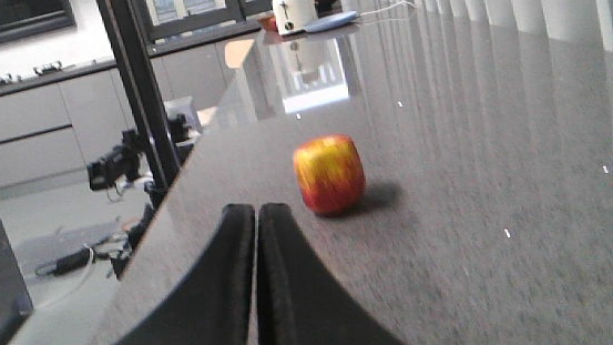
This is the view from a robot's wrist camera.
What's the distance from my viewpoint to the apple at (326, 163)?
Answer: I'd say 501 millimetres.
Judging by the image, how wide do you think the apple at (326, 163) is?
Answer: roughly 62 millimetres
